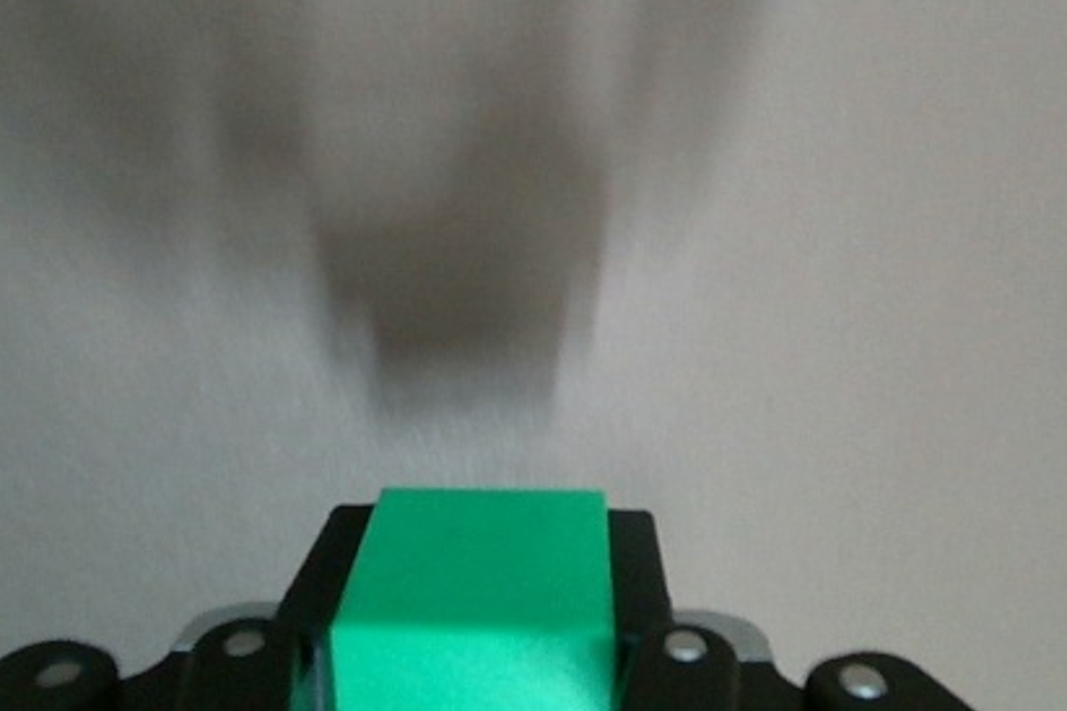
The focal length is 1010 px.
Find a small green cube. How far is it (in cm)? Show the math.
Position in the image: (476, 662)
Opposite edges: (328, 665), (613, 665)
Size in the image = 613 - 328 = 285 px
Physical size ≈ 3.4 cm
Distance = focal length · physical size / size in the image = 1010 · 3.4 / 285 = 12.0 cm
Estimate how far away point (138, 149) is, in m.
0.168
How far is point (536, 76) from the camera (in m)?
0.169
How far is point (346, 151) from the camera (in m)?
0.172
